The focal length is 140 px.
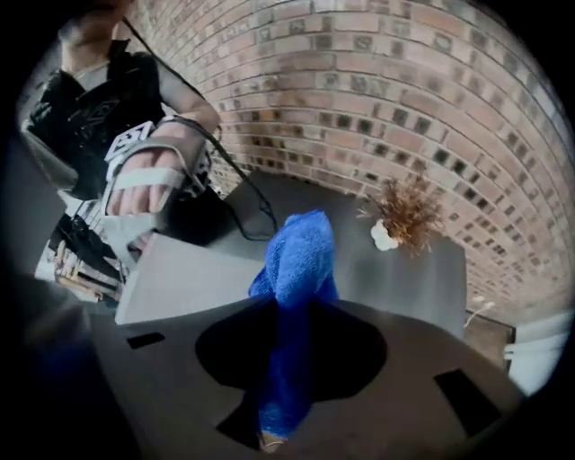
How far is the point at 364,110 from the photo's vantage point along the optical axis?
11.50 inches

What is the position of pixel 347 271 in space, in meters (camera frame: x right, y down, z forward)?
(0.191, 0.140, 0.404)

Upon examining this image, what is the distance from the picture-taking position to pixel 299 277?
0.097 meters

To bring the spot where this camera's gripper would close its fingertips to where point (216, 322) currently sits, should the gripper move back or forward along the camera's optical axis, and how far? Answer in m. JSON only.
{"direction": "back", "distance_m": 0.049}

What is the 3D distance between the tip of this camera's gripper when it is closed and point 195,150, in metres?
0.183

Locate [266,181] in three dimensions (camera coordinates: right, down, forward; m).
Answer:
(-0.112, -0.242, 0.680)

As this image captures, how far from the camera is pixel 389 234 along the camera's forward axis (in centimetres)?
35.8

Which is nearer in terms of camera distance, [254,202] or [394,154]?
[394,154]

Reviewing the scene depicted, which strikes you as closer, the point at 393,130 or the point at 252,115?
the point at 393,130

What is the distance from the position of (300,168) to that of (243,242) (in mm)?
418

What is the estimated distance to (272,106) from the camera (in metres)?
0.412

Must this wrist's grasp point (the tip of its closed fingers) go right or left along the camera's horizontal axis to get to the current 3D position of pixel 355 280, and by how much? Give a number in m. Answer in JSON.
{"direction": "right", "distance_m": 0.220}

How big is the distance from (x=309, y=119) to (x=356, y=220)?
41.5 cm

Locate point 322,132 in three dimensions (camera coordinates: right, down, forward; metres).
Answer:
(0.122, -0.343, 0.419)

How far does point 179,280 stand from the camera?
42.2 centimetres

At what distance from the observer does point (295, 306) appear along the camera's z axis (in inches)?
3.82

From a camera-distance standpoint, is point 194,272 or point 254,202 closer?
point 194,272

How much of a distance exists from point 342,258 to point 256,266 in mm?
290

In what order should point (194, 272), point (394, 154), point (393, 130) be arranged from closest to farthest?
point (393, 130)
point (394, 154)
point (194, 272)

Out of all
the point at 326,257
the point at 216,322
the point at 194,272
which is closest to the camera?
the point at 216,322

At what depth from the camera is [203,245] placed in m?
0.500

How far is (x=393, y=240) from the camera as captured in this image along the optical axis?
358 millimetres

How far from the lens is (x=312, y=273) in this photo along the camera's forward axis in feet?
0.325

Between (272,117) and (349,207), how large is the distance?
48.8 centimetres

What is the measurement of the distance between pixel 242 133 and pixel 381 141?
0.620 m

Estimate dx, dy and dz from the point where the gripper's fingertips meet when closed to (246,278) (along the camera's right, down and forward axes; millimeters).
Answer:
(-128, 114, 312)

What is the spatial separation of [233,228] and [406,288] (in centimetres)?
67.9
